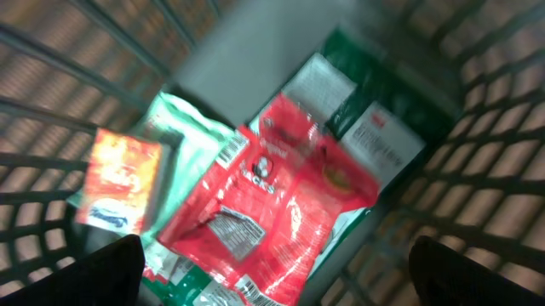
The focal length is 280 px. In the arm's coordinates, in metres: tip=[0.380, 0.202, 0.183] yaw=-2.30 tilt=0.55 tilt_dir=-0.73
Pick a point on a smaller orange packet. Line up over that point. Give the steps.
Smaller orange packet: pixel (119, 178)
Going straight down, the gripper lands at: (272, 210)
Offset right in the image ≈ -0.117 m
Offset up in the image ≈ 0.026 m
Image right, in the arm's axes = (cos(yaw), sin(yaw)) = (cos(-2.30), sin(-2.30)) = (-0.666, -0.746)
Image up, in the arm's axes = (-sin(yaw), cos(yaw)) = (0.746, -0.666)
Move = offset right * image right + offset up * image up = -0.117 * (-0.666, -0.746) + 0.026 * (0.746, -0.666) = (0.097, 0.070) m
Target = tip + move = (0.380, 0.202) + (0.097, 0.070) = (0.477, 0.272) m
Length of the move = sqrt(0.097^2 + 0.070^2) = 0.120 m
Already lined up (within 0.02 m)? 0.120 >= 0.02, so no
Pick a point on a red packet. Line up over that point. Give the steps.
Red packet: pixel (272, 195)
Going straight down, the gripper lands at: (272, 210)
Offset right in the image ≈ 0.000 m
Offset up in the image ≈ 0.012 m
Image right, in the arm's axes = (cos(yaw), sin(yaw)) = (cos(-2.30), sin(-2.30)) = (-0.666, -0.746)
Image up, in the arm's axes = (-sin(yaw), cos(yaw)) = (0.746, -0.666)
Move = offset right * image right + offset up * image up = 0.000 * (-0.666, -0.746) + 0.012 * (0.746, -0.666) = (0.009, -0.008) m
Target = tip + move = (0.380, 0.202) + (0.009, -0.008) = (0.389, 0.194) m
Length of the move = sqrt(0.009^2 + (-0.008)^2) = 0.012 m
Already lined up (within 0.02 m)? 0.012 < 0.02, so yes
